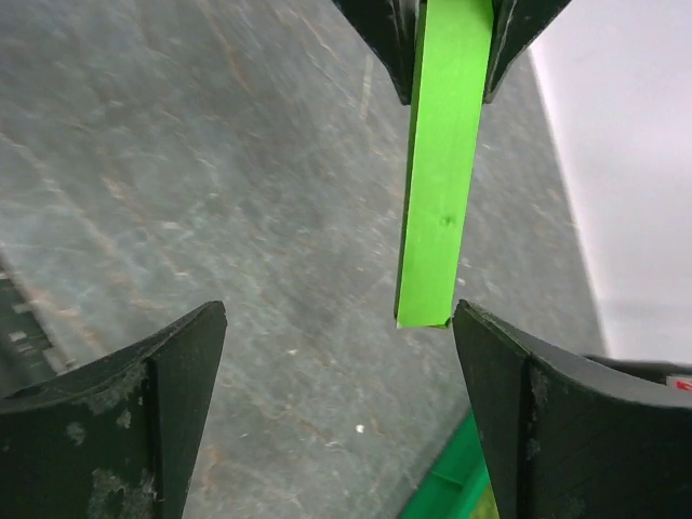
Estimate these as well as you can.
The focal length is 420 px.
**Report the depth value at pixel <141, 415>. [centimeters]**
Pixel <141, 415> sits about 8.8 cm away.

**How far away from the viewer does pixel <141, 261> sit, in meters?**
Depth: 0.253 m.

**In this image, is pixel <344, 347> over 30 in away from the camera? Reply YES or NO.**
NO

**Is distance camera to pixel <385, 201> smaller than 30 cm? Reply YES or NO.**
NO

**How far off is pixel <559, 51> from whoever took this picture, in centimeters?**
Approximately 63.4 cm.

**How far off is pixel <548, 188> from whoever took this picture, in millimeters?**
The camera is 643 mm from pixel <548, 188>.

